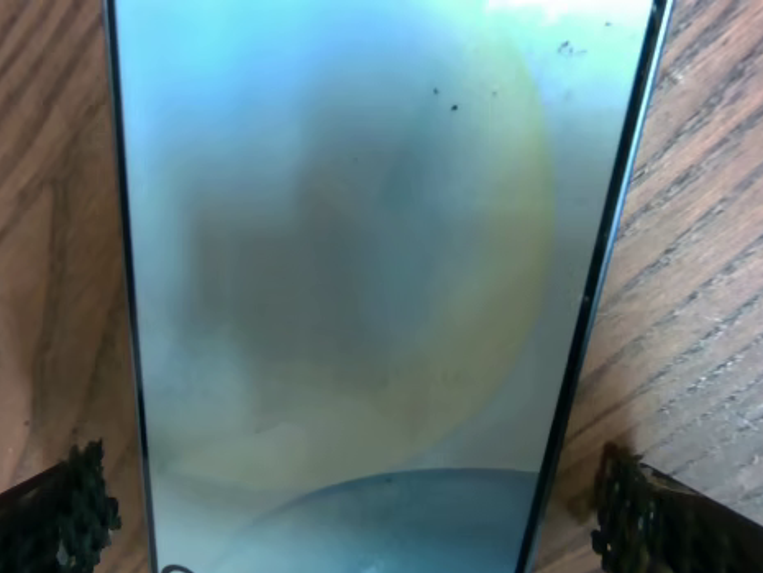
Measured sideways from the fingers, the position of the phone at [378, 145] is 0.004 metres right.
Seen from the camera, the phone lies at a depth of 0.072 metres.
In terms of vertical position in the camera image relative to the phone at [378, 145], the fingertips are further down.
